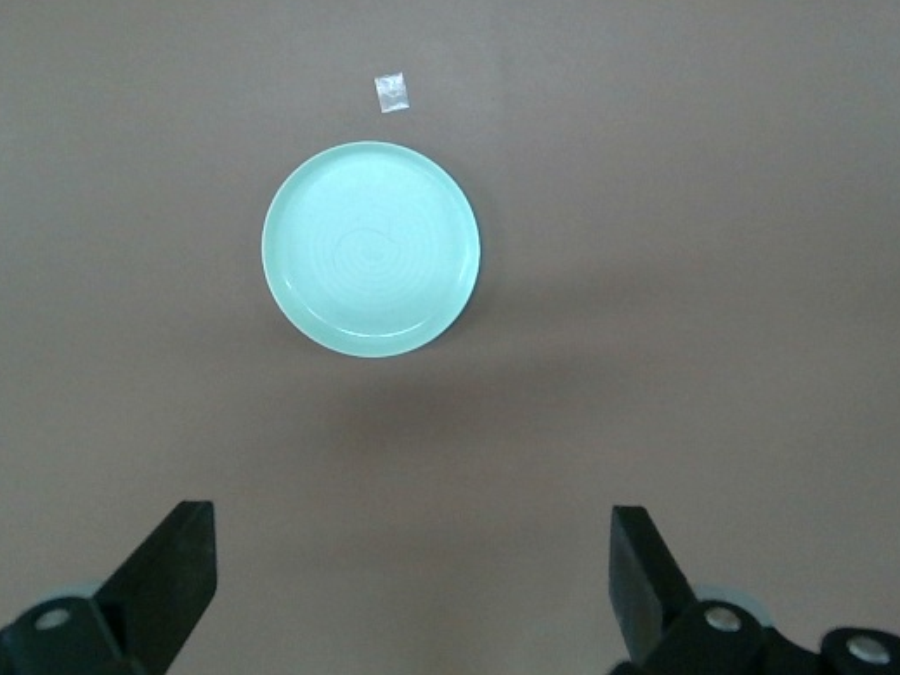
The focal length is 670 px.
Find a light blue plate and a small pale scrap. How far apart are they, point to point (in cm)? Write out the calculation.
Light blue plate: at (370, 224), depth ≈ 58.5 cm
Small pale scrap: at (389, 85), depth ≈ 57.0 cm
Difference in the image plane ≈ 11.8 cm
Depth difference = 58.5 - 57.0 = 1.5 cm
Straight-line distance = √(difference in the image plane² + depth difference²) = √(11.8² + 1.5²) = 11.9 cm
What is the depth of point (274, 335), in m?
0.599
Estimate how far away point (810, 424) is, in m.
0.623
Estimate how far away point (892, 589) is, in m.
0.650
